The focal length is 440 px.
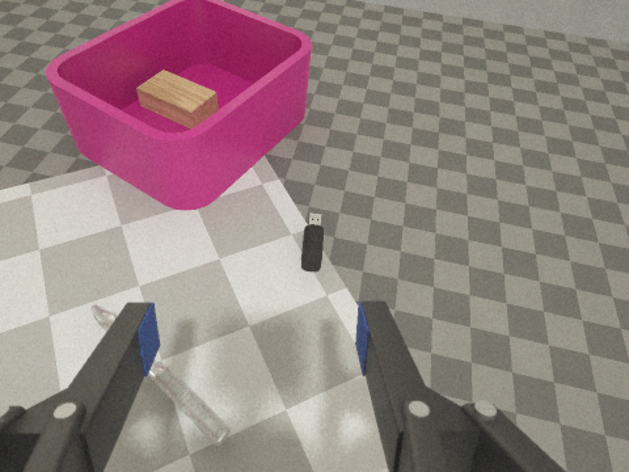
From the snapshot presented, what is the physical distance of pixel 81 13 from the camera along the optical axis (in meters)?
0.468

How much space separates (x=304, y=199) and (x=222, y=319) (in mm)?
113

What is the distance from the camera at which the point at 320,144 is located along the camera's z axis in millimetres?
368

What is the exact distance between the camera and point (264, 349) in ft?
0.827

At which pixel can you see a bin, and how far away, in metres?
(205, 58), 0.417 metres

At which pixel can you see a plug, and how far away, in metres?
[312,244], 0.286 metres

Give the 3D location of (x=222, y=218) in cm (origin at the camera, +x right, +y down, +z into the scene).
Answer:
(-6.7, -1.3, 30.9)

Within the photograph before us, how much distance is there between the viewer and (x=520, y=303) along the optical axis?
0.953 ft

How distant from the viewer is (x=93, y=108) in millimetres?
275

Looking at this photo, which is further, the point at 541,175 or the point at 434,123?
the point at 434,123

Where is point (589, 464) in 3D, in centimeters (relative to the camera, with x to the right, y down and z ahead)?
(14.1, 11.8, 23.4)

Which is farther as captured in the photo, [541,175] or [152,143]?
[541,175]

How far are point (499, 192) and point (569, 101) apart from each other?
0.165 meters

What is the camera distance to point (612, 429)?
24.6 cm

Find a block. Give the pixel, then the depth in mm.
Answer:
(177, 98), 353 mm

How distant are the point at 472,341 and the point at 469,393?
1.30 inches

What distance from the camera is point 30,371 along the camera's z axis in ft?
0.754

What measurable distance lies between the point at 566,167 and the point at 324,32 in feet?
0.929

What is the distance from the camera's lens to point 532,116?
42.1 cm

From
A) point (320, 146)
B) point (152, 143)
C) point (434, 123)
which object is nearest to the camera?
point (152, 143)
